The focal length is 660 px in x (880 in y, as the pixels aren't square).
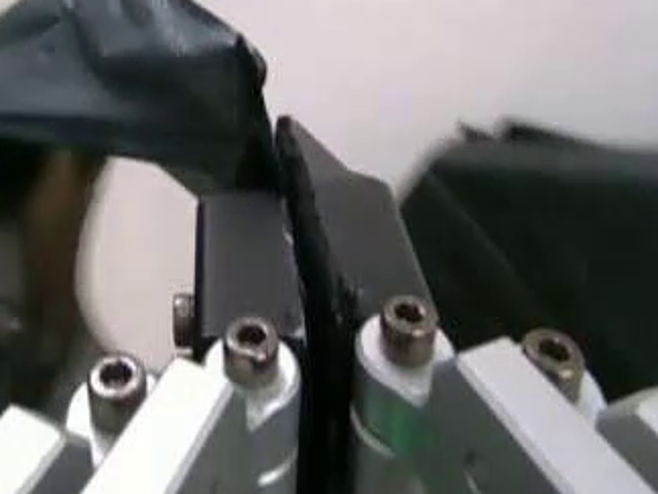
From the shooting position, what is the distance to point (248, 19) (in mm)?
513

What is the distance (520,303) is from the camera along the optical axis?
352 mm

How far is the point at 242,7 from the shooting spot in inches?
20.29

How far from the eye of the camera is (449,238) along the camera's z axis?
1.164 feet

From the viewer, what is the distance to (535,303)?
1.151ft

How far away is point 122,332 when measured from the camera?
598mm
